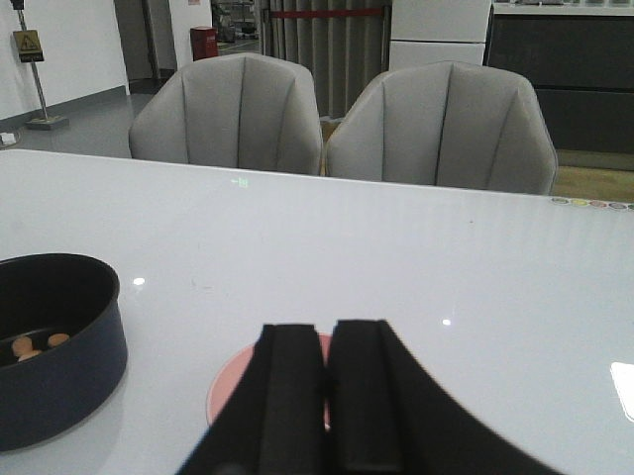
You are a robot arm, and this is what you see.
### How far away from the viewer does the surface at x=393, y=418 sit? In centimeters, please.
Roughly 8.7 cm

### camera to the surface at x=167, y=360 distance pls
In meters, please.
Roughly 0.474 m

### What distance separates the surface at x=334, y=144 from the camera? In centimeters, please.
Roughly 109.6 cm

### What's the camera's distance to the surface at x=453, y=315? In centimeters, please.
Roughly 53.8 cm

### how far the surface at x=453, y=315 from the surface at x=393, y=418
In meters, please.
Roughly 0.477 m

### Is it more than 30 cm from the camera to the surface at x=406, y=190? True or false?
True

